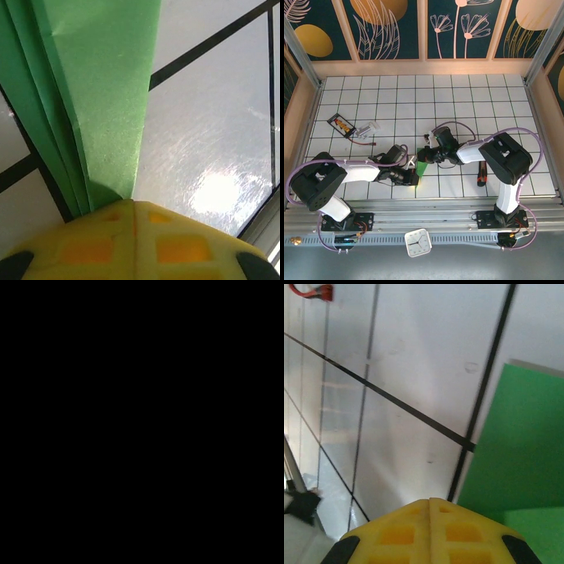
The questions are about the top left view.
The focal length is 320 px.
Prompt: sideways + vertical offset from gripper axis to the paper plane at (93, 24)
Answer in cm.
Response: Left: 0.8 cm, up: 5.6 cm.

